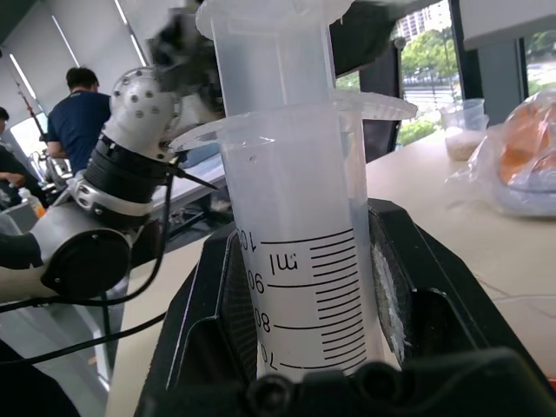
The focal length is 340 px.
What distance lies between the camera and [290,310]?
7.8cm

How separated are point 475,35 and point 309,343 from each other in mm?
1021

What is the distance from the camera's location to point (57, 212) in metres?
0.276

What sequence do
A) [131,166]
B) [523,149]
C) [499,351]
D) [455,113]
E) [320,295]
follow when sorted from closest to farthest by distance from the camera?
[499,351] < [320,295] < [131,166] < [523,149] < [455,113]

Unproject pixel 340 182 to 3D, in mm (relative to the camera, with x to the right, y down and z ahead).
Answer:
(14, -6, 74)

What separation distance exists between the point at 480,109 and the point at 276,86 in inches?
23.10

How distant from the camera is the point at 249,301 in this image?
81 mm

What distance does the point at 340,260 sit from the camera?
0.076 m

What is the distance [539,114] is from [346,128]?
44.3 centimetres

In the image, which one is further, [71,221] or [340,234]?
[71,221]

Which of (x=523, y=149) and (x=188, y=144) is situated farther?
(x=523, y=149)

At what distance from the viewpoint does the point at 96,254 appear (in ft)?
0.904

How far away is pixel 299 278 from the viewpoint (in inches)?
2.98

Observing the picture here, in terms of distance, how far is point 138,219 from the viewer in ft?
0.966

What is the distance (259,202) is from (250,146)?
1.2 cm

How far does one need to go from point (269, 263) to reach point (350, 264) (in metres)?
0.018

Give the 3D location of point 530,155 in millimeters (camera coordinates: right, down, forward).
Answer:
(281, -58, 372)

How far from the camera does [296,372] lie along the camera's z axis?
3.22 inches

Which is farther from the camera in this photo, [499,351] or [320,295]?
[320,295]

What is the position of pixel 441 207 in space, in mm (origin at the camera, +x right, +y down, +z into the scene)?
(225, -1, 458)

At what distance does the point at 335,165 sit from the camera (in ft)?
0.243

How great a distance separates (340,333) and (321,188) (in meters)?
0.034

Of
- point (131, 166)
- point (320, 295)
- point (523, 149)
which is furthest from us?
point (523, 149)
